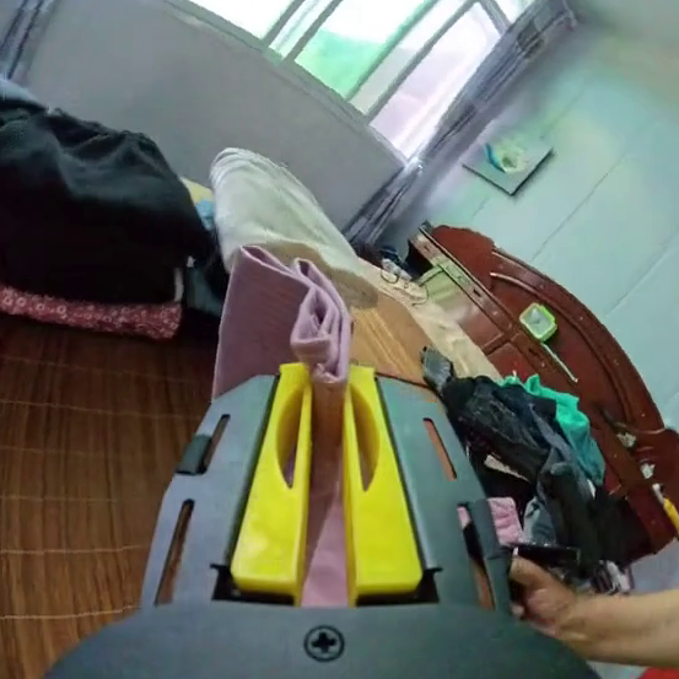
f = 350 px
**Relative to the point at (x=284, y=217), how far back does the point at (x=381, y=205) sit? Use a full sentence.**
Along the optical axis, the point at (x=381, y=205) is offset behind the point at (x=284, y=217) by 7.9 feet.

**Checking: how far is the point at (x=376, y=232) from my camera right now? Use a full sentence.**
The point at (x=376, y=232) appears at a camera distance of 10.8 feet.

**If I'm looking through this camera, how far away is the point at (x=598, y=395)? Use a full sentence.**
The estimated depth of the point at (x=598, y=395) from the camera is 5.6 feet.

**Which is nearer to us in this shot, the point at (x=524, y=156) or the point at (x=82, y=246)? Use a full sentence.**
Of the point at (x=524, y=156) and the point at (x=82, y=246), the lower depth value goes to the point at (x=82, y=246).

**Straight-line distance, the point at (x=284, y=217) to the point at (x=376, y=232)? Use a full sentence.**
In the real scene, the point at (x=284, y=217) and the point at (x=376, y=232) are separated by 8.9 feet, point to point.

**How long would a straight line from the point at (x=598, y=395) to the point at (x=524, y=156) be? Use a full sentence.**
The point at (x=598, y=395) and the point at (x=524, y=156) are 6.6 feet apart.

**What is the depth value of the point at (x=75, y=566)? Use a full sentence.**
The point at (x=75, y=566) appears at a camera distance of 0.9 feet.

